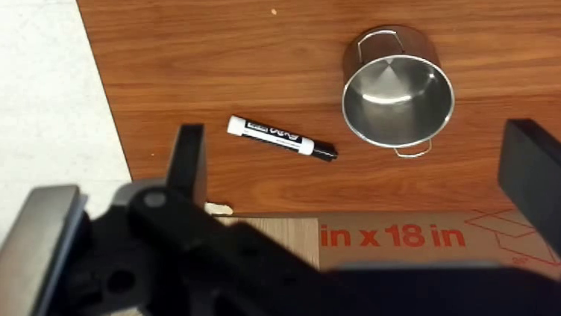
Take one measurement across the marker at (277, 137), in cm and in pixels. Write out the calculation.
Physical span: about 12.1 cm
Endpoints: (228, 123), (337, 154)
Apparent span = sqrt((337 - 228)^2 + (154 - 123)^2) = 113 px
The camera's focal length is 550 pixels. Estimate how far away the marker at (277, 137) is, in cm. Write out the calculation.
Depth = focal length * physical span / apparent span = 550 * 12.1 / 113 = 58.9 cm
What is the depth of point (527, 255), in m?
0.578
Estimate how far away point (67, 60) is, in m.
1.541
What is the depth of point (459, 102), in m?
0.556
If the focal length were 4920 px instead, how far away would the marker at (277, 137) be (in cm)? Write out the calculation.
Depth = focal length * physical span / apparent span = 4920 * 12.1 / 113 = 526.8 cm
